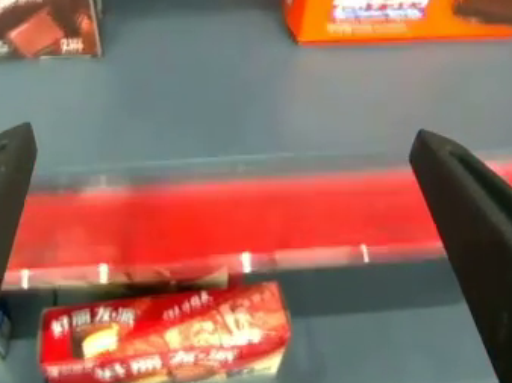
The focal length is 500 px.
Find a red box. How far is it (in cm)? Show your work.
Location: (124, 345)
Edge pixels: (39, 358), (290, 326)
Apparent size = sqrt((290 - 39)**2 + (358 - 326)**2) = 253 px
Real size ~ 23.5 cm
Depth = focal length * real size / apparent size = 500 * 23.5 / 253 = 46.4 cm
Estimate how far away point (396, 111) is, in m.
0.235
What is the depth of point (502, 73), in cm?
25.3
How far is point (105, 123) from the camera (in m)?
0.235
